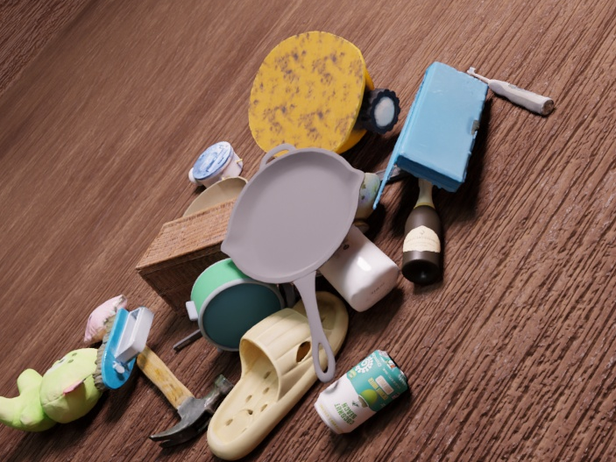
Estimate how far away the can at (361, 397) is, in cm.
91.3
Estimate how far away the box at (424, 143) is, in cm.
110.1
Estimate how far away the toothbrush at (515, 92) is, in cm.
112.2
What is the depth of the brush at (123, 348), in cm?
123.2
